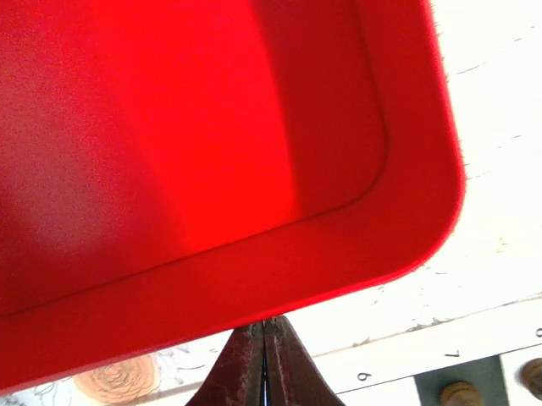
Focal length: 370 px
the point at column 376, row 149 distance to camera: 12.9 centimetres.
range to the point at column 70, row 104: 12.4 centimetres.
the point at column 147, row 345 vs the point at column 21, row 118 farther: The point at column 21, row 118.
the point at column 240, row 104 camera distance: 12.5 centimetres.
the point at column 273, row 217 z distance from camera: 13.5 centimetres.
